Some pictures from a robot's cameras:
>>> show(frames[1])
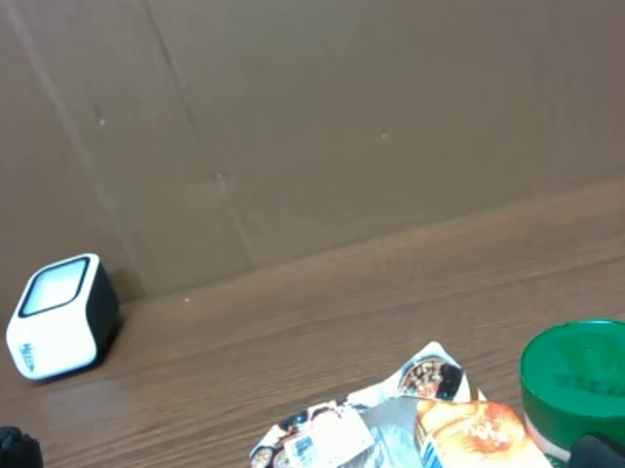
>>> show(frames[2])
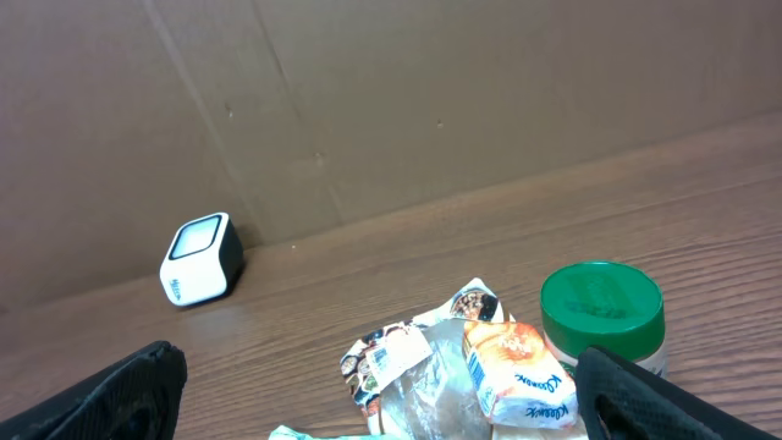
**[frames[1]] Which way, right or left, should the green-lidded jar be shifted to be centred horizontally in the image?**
left

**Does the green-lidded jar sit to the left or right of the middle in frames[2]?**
right

